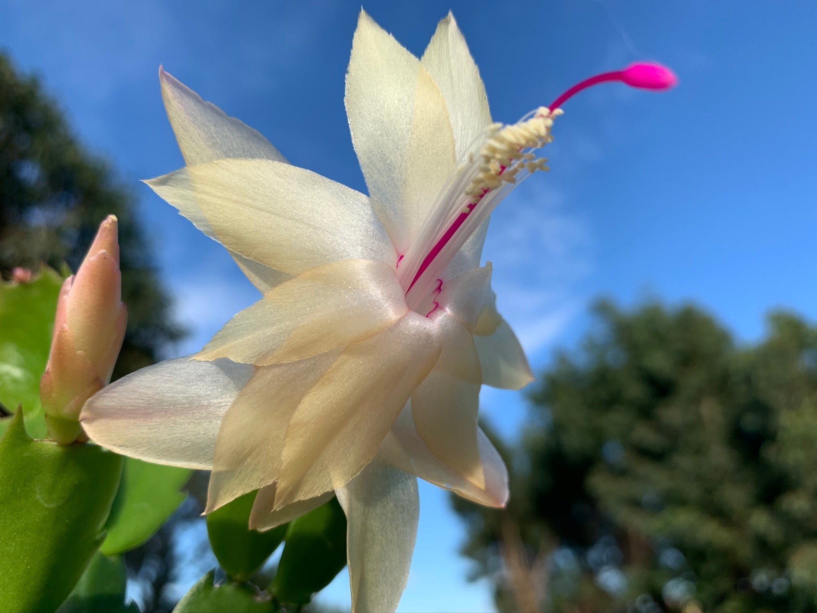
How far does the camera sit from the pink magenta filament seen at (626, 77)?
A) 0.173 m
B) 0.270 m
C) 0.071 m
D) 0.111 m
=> D)
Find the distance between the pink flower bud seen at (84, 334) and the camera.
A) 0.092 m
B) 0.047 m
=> A)
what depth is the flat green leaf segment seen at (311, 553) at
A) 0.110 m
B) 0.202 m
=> A)
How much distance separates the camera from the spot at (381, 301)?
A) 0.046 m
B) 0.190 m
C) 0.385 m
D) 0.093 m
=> D)
